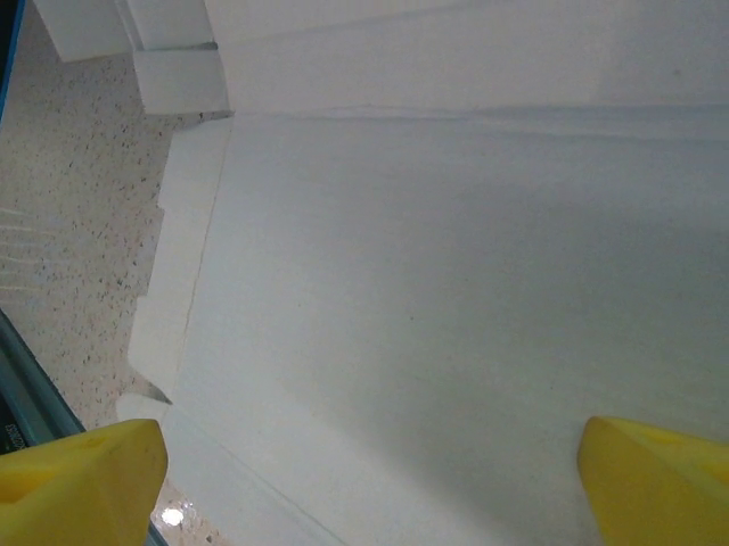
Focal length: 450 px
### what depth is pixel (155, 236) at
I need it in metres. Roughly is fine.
0.22

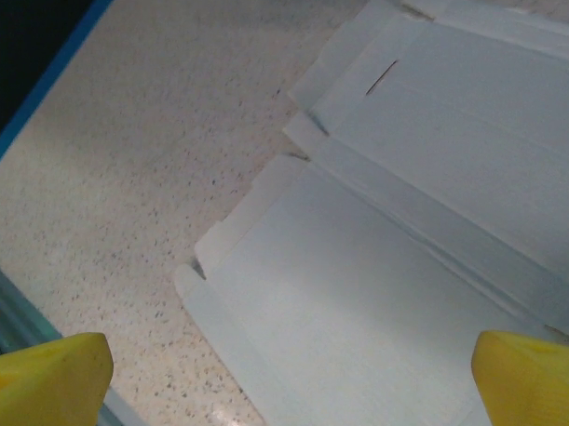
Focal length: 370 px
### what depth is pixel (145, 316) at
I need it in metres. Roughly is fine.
0.31

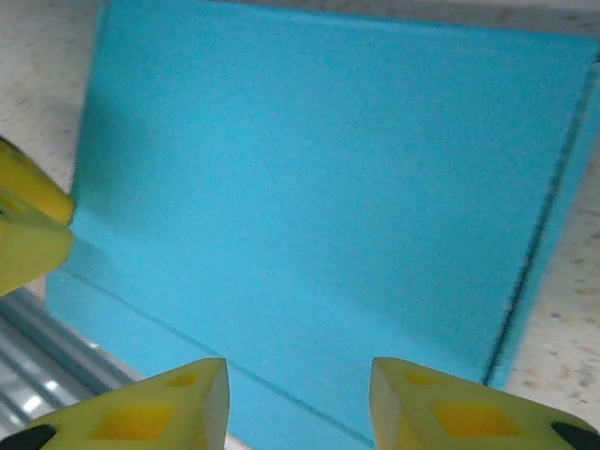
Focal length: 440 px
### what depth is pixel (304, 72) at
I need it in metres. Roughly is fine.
0.15

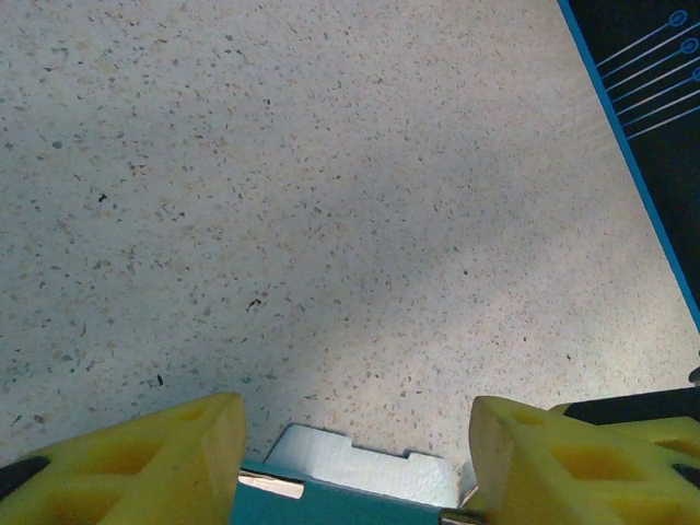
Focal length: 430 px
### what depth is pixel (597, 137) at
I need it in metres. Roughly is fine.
0.51

